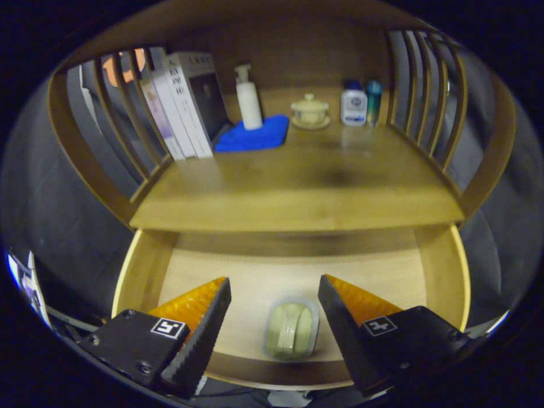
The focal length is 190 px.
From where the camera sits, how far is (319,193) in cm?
23.3

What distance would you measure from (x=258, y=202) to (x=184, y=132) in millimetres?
231

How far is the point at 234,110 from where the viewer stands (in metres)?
0.408

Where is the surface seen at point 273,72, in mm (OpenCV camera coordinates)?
(2, -340, 314)

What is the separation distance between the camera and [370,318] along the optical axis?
0.229 feet

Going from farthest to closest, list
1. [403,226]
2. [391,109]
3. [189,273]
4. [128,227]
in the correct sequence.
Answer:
[391,109], [189,273], [128,227], [403,226]

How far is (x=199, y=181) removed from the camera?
0.290 metres

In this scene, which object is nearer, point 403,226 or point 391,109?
point 403,226

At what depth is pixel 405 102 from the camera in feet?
0.850

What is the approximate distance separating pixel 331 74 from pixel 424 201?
1.173ft

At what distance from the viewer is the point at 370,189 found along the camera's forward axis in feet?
0.736

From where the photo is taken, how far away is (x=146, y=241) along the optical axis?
0.864 ft

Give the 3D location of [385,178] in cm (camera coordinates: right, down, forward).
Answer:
(16.7, -4.3, 23.5)

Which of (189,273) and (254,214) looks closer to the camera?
(254,214)

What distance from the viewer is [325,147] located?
1.030 feet

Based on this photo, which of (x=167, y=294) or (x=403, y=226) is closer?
(x=403, y=226)

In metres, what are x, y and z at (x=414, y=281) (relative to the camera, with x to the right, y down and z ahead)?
(0.229, 0.143, 0.206)

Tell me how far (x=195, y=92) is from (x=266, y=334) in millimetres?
466

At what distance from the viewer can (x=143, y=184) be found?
11.25 inches

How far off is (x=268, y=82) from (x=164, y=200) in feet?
1.186

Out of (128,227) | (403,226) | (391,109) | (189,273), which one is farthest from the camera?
(391,109)

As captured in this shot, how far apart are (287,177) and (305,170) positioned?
3.2 cm

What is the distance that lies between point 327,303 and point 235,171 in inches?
9.92
